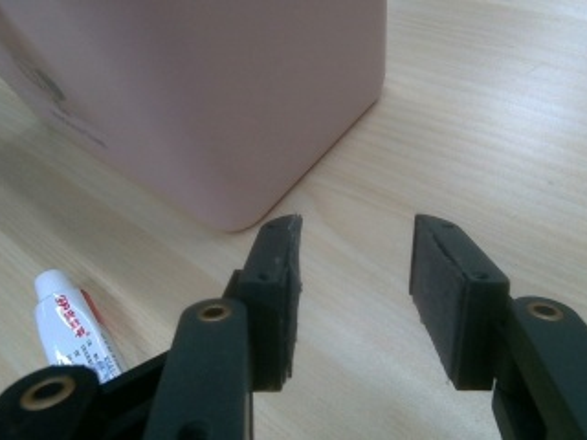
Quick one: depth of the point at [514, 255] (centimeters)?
16.7 centimeters
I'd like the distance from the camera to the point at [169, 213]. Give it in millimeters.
217 millimeters
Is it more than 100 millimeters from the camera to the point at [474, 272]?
No
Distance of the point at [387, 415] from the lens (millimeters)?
138 millimeters
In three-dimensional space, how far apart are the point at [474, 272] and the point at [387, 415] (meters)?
0.088 meters
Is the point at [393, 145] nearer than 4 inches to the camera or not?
No
